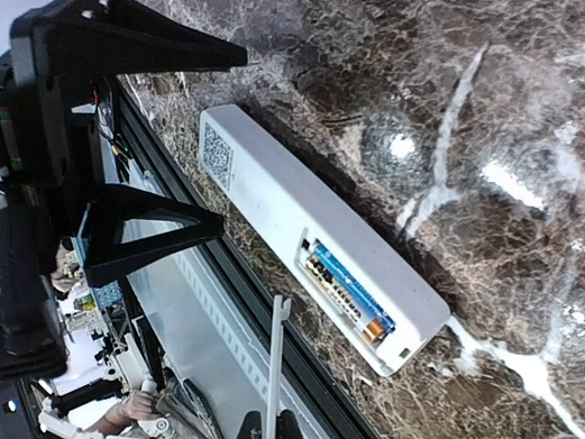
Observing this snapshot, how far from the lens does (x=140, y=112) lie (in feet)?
1.119

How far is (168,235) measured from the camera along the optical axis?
0.630ft

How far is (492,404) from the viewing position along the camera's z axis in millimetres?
119

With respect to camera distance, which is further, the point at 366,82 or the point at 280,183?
the point at 280,183

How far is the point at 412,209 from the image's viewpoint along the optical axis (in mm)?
128

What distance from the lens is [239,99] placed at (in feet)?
0.637

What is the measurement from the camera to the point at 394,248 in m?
0.141

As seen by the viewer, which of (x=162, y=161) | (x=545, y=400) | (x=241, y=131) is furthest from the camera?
(x=162, y=161)

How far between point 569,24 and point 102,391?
113.4 cm

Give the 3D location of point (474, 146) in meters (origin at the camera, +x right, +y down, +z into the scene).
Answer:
(0.053, -0.021, 0.101)

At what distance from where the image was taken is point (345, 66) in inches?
5.14

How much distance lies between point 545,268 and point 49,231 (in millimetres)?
206

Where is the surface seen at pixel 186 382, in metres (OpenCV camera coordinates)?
(-0.170, 0.266, 0.573)

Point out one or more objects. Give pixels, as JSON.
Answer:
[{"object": "thin white cover plate", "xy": [275, 371]}]

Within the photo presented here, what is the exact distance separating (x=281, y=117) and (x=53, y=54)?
3.97 inches

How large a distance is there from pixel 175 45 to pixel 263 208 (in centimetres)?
7.7

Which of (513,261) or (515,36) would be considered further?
(513,261)

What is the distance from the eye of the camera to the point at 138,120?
353 millimetres
